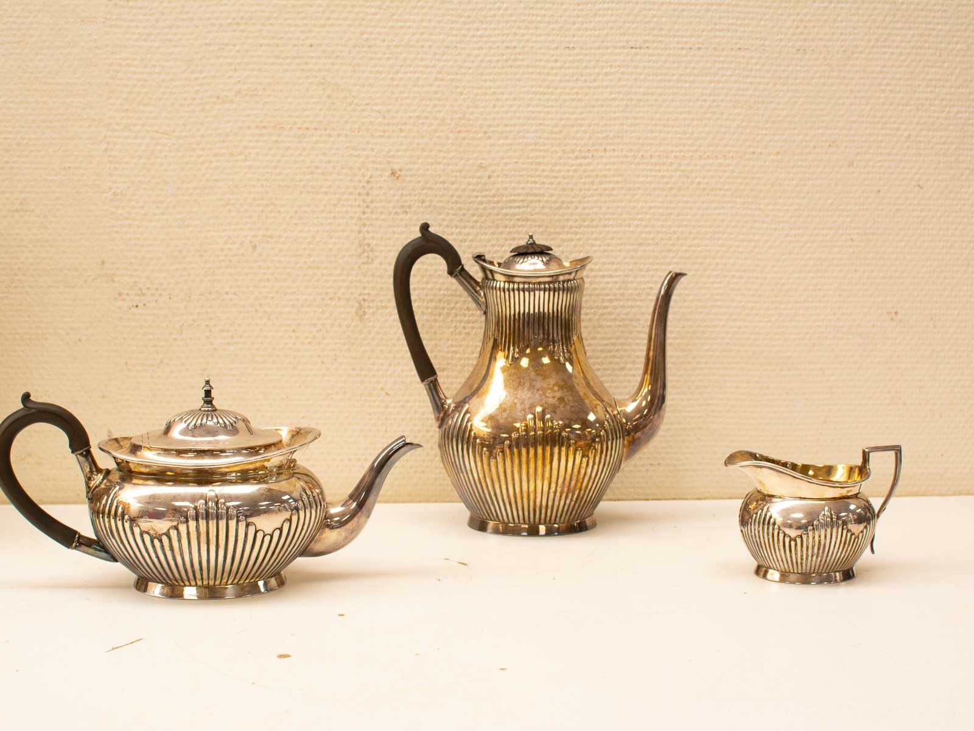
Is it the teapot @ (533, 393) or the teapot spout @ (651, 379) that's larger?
the teapot
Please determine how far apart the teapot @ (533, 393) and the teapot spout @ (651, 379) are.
approx. 0.11 m
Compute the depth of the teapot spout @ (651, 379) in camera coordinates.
approx. 1.25 m
